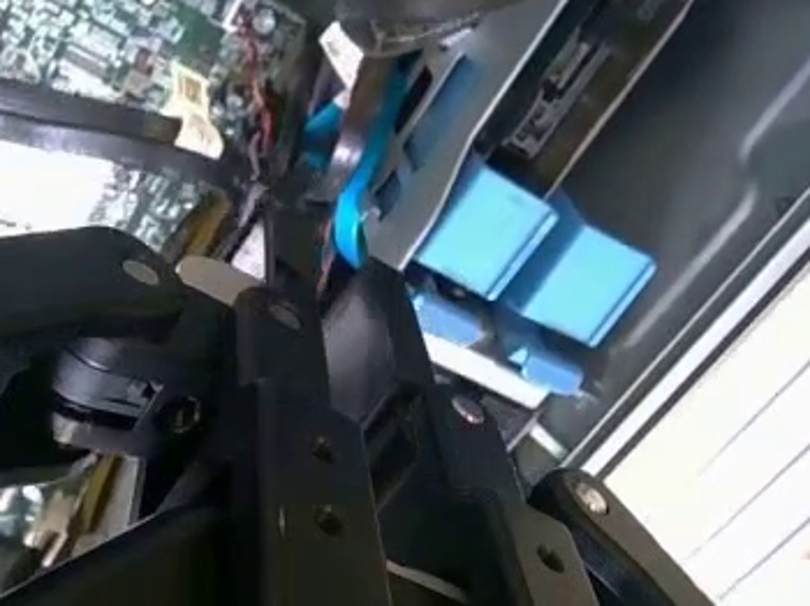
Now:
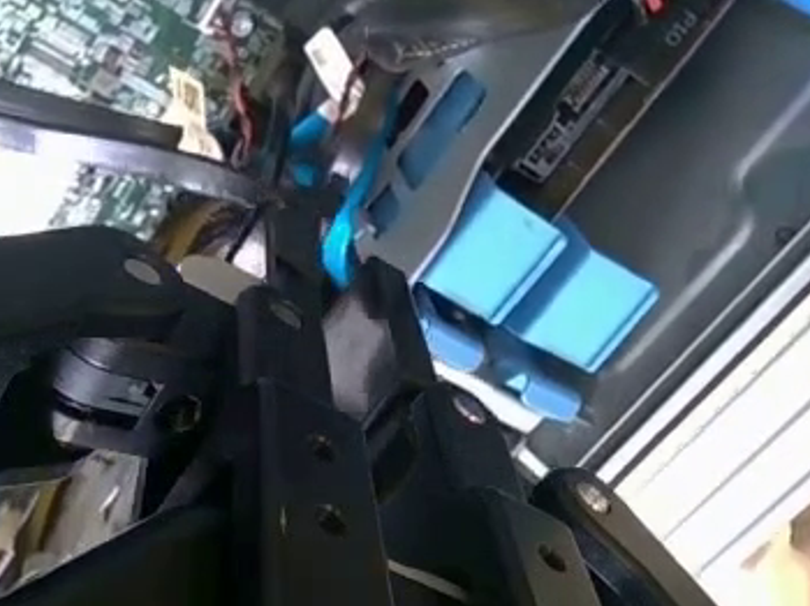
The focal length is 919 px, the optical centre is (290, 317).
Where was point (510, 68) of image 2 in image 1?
[501, 49]
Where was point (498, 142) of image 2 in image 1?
[487, 122]
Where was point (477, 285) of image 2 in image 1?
[472, 262]
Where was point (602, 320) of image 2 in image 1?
[601, 294]
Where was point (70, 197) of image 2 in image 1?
[108, 193]
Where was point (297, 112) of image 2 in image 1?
[315, 103]
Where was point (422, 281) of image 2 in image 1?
[417, 258]
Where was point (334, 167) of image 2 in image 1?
[336, 154]
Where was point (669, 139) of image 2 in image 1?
[681, 116]
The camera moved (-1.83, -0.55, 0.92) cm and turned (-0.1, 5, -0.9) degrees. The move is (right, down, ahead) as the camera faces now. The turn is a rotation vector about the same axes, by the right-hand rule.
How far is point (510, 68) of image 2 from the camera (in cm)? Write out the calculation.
Match in image 1: (501, 49)
Lens distortion: small
Without the rotation = (501, 49) rotated by (0.1, -5, 0.9) degrees = (422, 54)
Parallax in x = 422 − 510 = -88 px
Pixels from centre = 422 − 290 = 132 px
Depth = (focal length × move right − pixels from centre × move ahead) ÷ parallax = (919 × (-1.83) − 132 × 0.92) ÷ (-88) = (-1681.77 − 121.44) ÷ (-88) = -1803.21 ÷ (-88) = 20.5 cm
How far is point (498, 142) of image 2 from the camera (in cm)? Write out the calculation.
Match in image 1: (487, 122)
Lens distortion: small
Without the rotation = (487, 122) rotated by (0.1, -5, 0.9) degrees = (407, 126)
Parallax in x = 407 − 498 = -91 px
Pixels from centre = 407 − 290 = 117 px
Depth = (focal length × move right − pixels from centre × move ahead) ÷ parallax = (919 × (-1.83) − 117 × 0.92) ÷ (-91) = (-1681.77 − 107.64) ÷ (-91) = -1789.41 ÷ (-91) = 19.7 cm
